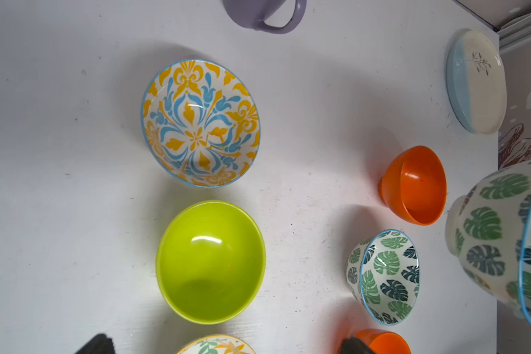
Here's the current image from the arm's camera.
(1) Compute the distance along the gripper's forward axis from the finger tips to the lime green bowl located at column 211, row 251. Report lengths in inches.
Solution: Roughly 6.5 in.
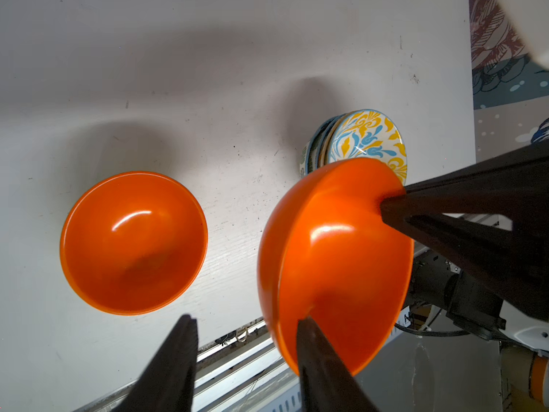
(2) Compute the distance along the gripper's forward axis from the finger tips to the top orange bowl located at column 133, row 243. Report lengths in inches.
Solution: Roughly 5.3 in.
